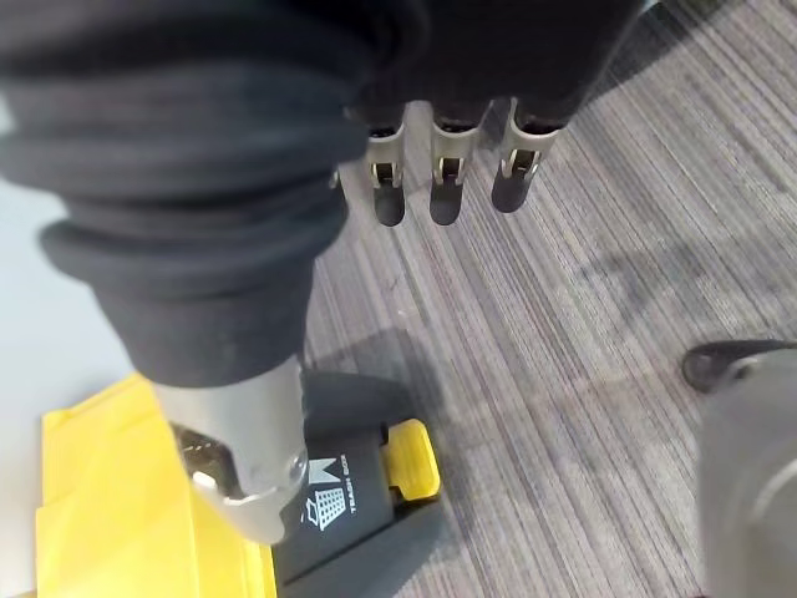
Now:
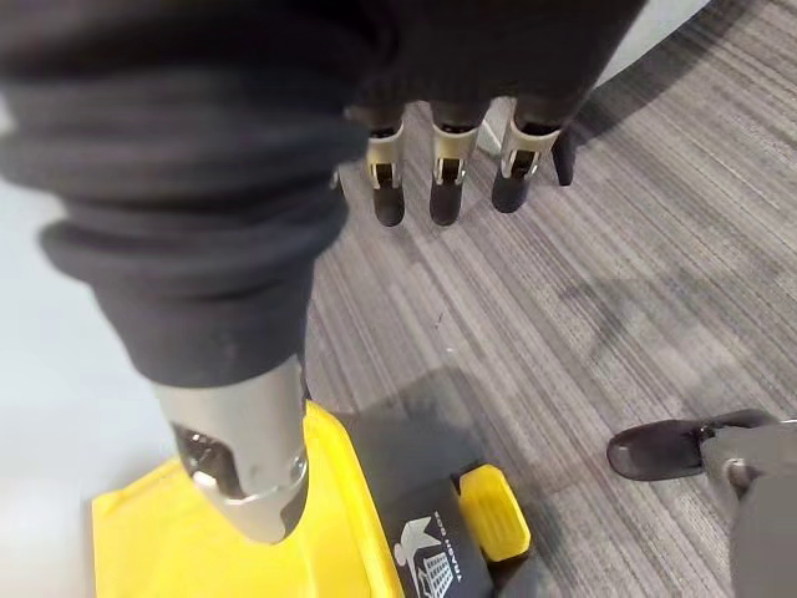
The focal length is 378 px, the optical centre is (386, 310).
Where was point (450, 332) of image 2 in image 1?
[403, 296]
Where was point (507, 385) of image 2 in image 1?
[444, 351]
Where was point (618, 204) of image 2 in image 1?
[571, 189]
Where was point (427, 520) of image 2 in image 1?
[331, 460]
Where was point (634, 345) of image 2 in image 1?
[558, 328]
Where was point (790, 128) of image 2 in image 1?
[747, 129]
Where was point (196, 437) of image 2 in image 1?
on the gripper
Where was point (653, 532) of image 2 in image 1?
[543, 492]
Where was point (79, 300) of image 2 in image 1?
hidden
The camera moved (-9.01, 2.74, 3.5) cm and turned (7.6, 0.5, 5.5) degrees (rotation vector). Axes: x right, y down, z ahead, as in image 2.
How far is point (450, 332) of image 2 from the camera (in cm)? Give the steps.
Match in image 1: (403, 296)
Lens distortion: small
Corrected for the turn = (403, 296) rotated by (-7.6, -0.5, -5.5) degrees = (401, 345)
Shift in x = 401 - 450 = -49 px
Pixels from centre = 401 - 386 = 15 px
Depth = (focal length * move right - pixels from centre * move ahead) / shift = (378 * (-9.01) - 15 * 3.5) / (-49) = (-3405.78 - 52.5) / (-49) = -3458.28 / (-49) = 70.6 cm
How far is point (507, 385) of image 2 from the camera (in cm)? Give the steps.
Match in image 1: (444, 351)
Lens distortion: small
Corrected for the turn = (444, 351) rotated by (-7.6, -0.5, -5.5) degrees = (448, 397)
Shift in x = 448 - 507 = -59 px
Pixels from centre = 448 - 386 = 62 px
Depth = (focal length * move right - pixels from centre * move ahead) / shift = (378 * (-9.01) - 62 * 3.5) / (-59) = (-3405.78 - 217) / (-59) = -3622.78 / (-59) = 61.4 cm
